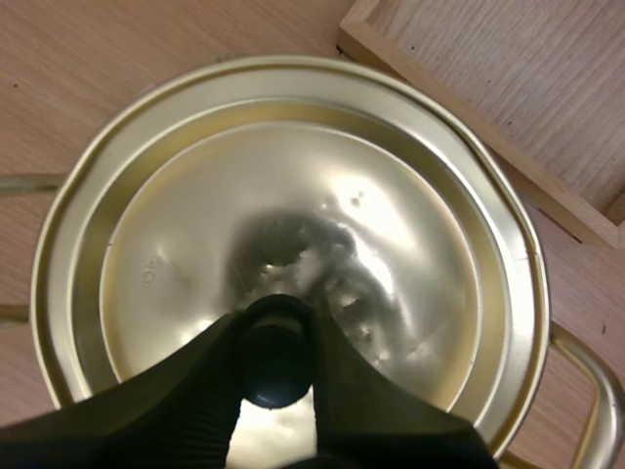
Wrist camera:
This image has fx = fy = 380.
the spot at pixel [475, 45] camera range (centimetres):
18
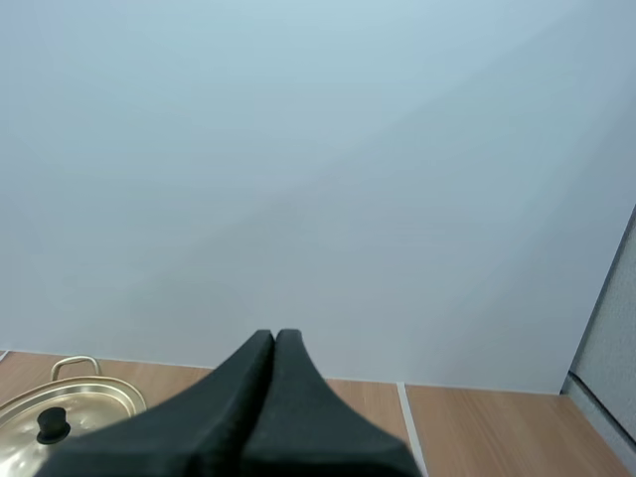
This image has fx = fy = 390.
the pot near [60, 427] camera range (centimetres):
38
